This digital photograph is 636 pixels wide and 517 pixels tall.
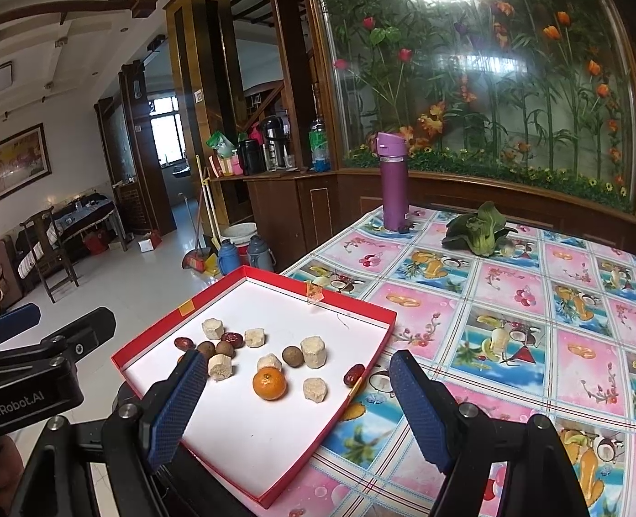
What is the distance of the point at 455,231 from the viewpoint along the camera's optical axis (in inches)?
19.37

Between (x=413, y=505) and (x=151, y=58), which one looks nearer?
(x=413, y=505)

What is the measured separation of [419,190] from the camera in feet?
4.406

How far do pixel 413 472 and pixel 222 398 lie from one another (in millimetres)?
199

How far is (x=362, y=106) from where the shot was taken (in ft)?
4.575

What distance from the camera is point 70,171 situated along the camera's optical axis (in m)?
3.091

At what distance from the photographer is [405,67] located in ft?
3.753

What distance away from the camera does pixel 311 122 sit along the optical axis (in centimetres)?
161.7

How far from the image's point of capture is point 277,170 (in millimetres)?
1741

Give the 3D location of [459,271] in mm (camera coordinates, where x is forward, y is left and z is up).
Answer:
(449, -247, -19)

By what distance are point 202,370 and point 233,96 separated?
2379 mm

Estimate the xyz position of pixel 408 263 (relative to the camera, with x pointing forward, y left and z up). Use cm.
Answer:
(49.0, -16.4, -0.7)

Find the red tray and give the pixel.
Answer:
(255, 493)

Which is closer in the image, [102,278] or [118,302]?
[118,302]

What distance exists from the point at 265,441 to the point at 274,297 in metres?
0.230

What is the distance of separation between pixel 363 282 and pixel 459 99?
120.8cm

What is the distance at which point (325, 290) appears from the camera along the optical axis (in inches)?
14.87

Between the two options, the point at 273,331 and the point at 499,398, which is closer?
the point at 499,398
